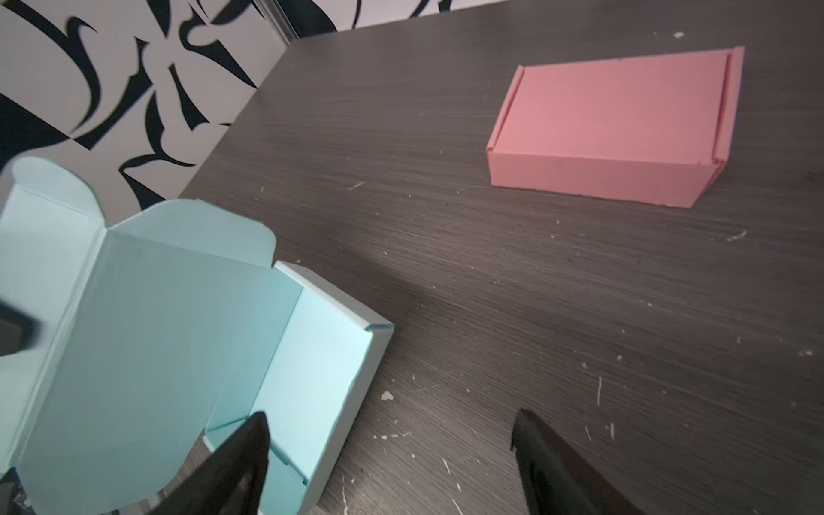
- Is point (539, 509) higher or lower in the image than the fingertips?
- In the image, point (539, 509) appears lower than the fingertips.
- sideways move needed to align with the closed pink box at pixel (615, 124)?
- Laterally, the closed pink box at pixel (615, 124) lies away from the gripper tips by 16.3 cm right.
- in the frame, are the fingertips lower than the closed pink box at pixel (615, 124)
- Yes.
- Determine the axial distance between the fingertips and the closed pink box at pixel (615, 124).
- Measured along the approach axis, the fingertips are short of the closed pink box at pixel (615, 124) by 17.5 cm.
